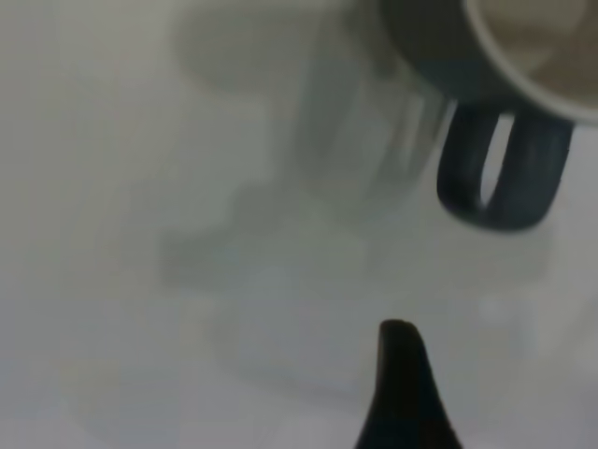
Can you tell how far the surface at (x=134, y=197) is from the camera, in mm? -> 239 millimetres from the camera.
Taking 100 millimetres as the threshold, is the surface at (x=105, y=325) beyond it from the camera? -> Yes.
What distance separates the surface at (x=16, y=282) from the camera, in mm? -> It's about 250 millimetres away.
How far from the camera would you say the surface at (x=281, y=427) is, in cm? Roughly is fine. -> 27 centimetres.
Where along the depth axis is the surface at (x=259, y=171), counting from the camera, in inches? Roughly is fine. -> It's 9 inches away.
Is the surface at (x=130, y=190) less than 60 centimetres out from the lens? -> Yes.
